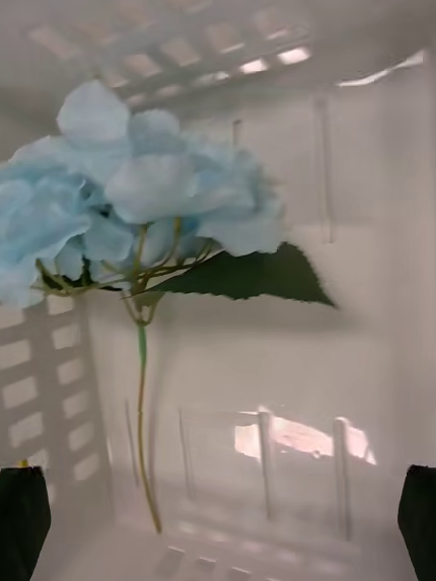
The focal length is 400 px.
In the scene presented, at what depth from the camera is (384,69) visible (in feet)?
0.628

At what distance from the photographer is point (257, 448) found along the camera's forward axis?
261 millimetres

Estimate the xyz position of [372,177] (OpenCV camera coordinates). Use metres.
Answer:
(0.081, -0.059, 0.204)

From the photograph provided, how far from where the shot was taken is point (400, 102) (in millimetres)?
192

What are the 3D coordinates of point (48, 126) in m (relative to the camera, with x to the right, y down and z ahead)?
(-0.113, -0.109, 0.262)

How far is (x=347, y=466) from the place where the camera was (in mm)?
236

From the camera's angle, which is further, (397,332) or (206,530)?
(206,530)

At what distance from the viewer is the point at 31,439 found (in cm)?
26.8

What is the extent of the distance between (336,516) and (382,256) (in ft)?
0.535

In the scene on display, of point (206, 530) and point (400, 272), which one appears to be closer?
point (400, 272)

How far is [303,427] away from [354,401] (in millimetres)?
37

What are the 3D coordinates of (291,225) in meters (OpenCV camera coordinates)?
(0.042, -0.037, 0.226)

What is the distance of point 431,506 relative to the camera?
86mm

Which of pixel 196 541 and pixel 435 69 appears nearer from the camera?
pixel 435 69

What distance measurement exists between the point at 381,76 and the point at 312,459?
0.719 ft

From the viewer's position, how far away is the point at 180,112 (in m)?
0.241

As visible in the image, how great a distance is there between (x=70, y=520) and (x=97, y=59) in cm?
30.3

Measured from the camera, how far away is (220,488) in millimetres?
280

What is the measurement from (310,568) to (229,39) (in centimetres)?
31.5

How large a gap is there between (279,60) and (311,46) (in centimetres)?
1.8

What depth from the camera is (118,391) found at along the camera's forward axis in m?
0.308
